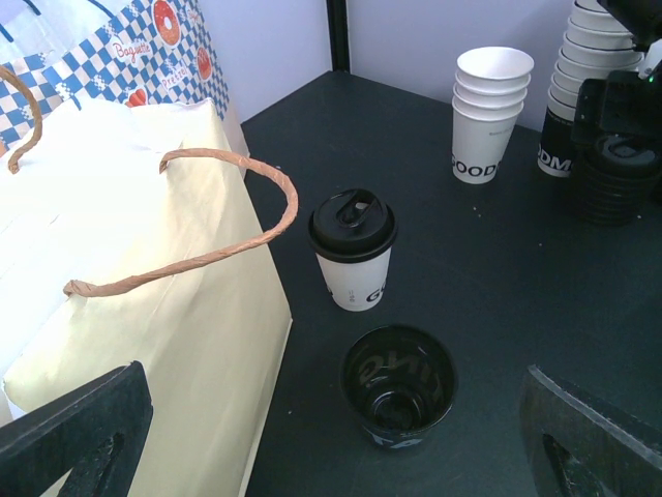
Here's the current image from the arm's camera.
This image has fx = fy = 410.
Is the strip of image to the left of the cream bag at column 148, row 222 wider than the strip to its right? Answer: no
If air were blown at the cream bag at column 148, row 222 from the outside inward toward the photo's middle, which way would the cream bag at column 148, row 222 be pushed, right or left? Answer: right
